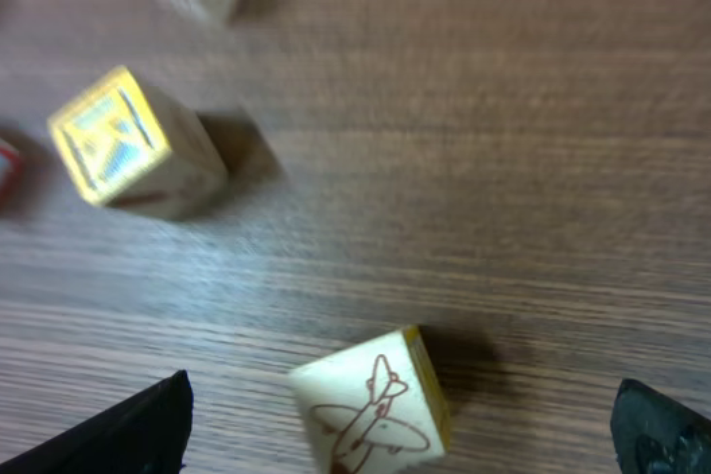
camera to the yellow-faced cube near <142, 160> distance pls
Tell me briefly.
Seen from the camera, the yellow-faced cube near <142, 160> lies at a depth of 4.7 in.
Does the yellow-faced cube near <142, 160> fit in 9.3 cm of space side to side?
Yes.
